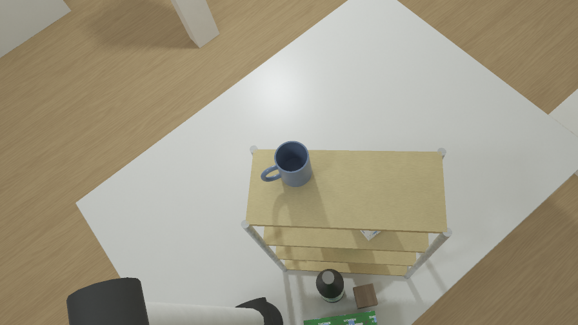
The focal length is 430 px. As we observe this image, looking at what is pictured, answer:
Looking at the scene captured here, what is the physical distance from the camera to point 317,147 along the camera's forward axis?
1528 millimetres

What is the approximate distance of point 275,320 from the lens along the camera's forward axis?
4.221ft

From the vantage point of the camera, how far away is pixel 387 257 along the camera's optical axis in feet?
3.78

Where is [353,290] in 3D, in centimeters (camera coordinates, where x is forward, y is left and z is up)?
(131.1, -19.7, -39.4)

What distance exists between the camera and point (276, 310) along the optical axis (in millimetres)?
1297

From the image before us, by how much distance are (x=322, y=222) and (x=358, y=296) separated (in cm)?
53.9

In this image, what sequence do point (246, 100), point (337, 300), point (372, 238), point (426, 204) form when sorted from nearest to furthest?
1. point (426, 204)
2. point (372, 238)
3. point (337, 300)
4. point (246, 100)

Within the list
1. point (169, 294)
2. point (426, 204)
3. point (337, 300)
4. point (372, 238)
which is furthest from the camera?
point (169, 294)

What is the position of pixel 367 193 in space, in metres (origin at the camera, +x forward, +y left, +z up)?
(0.832, -0.153, -0.060)

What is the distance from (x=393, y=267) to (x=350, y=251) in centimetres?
23.4

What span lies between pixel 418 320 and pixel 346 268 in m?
0.82

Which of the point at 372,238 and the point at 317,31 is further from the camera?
the point at 317,31

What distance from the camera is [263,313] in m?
1.20

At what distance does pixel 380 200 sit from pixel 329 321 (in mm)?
484

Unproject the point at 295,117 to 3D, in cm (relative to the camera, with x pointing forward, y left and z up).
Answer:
(158.5, -2.5, 16.7)

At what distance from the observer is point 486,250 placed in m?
1.32

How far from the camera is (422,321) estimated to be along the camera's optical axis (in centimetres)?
193.6

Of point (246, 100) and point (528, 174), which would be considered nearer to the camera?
point (528, 174)

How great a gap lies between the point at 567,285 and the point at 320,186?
1677 mm

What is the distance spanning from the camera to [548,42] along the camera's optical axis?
2.41 metres

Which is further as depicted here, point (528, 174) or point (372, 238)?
point (528, 174)

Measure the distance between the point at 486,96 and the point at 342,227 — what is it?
1.00 metres

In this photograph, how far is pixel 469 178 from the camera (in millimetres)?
1415
